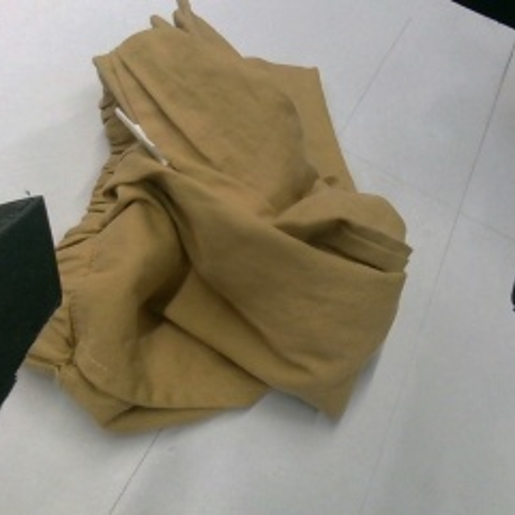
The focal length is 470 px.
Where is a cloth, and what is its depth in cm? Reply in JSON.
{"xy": [232, 239], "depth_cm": 17.5}
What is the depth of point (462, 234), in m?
0.29
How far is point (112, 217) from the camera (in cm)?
19.4
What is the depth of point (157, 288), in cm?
20.0
